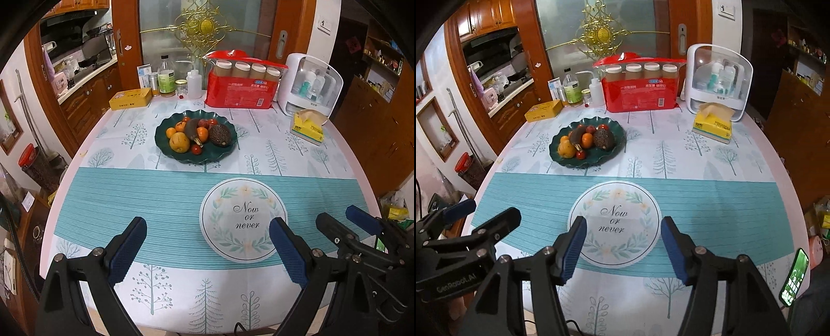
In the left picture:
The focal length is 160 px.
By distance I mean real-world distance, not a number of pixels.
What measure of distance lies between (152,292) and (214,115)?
0.521 meters

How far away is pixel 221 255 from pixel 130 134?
1.458 ft

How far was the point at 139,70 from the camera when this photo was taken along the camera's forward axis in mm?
571

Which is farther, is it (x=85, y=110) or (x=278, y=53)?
(x=85, y=110)

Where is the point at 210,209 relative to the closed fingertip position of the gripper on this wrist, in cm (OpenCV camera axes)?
(0.9, 3.8, 20.4)

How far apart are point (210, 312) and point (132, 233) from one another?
0.248 metres

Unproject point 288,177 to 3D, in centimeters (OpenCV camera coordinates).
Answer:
(22.8, 0.6, 39.6)

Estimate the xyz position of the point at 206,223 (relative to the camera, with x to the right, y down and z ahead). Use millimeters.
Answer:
(0, 99, 315)

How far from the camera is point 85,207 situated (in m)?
0.311

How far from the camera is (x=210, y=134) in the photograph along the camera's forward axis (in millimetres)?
416

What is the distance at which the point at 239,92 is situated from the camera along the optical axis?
0.518 meters

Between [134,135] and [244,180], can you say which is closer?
[244,180]

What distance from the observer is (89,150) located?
16.85 inches

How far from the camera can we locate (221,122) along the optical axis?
0.494 meters

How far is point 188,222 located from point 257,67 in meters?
0.539

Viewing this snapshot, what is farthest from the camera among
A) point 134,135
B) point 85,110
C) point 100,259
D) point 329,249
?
point 85,110

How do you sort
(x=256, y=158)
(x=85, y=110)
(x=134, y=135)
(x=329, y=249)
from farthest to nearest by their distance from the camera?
(x=85, y=110) → (x=134, y=135) → (x=256, y=158) → (x=329, y=249)

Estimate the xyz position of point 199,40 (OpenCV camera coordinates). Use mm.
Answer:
(-32, -591, 512)

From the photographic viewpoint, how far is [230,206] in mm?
342

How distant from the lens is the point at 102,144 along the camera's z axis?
0.444 metres

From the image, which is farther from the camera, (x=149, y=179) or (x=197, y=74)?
(x=197, y=74)

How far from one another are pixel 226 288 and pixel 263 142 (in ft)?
1.356

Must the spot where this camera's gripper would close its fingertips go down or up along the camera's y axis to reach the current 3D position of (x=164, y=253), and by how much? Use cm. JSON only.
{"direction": "down", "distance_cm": 11.6}

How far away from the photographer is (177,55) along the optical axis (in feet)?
1.888

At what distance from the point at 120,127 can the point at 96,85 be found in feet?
4.421

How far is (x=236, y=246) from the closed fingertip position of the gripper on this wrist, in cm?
19.9

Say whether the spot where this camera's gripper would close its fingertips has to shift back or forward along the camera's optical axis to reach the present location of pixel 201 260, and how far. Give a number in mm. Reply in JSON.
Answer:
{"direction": "forward", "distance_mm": 139}
